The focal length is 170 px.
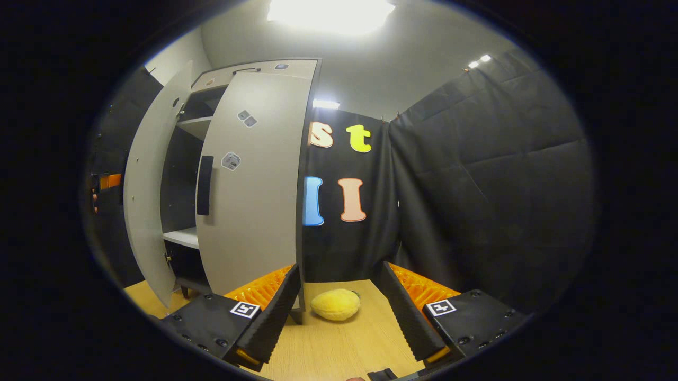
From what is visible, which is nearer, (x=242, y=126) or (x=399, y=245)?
(x=242, y=126)

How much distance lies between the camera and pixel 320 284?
863mm

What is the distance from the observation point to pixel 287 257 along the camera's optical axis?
0.38m

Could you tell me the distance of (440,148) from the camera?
741 millimetres

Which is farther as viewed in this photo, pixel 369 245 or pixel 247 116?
pixel 369 245

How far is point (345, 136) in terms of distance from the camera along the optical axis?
107.7 centimetres

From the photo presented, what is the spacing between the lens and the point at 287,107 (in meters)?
0.38

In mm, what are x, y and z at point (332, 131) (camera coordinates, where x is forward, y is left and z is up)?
(1049, 39, 473)

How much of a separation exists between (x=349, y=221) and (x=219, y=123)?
88.1 cm

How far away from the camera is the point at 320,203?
96.2cm

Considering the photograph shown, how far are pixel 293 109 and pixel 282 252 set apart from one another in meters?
0.42

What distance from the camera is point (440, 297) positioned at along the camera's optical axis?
80 millimetres

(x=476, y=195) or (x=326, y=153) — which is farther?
(x=326, y=153)

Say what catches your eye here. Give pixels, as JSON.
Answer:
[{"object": "wooden table", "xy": [339, 349]}]

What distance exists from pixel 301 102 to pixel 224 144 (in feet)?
0.79

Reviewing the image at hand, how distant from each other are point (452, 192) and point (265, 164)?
0.79 m

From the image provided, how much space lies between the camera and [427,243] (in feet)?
2.69

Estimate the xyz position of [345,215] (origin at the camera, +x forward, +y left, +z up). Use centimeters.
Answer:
(101.0, -4.4, -14.0)
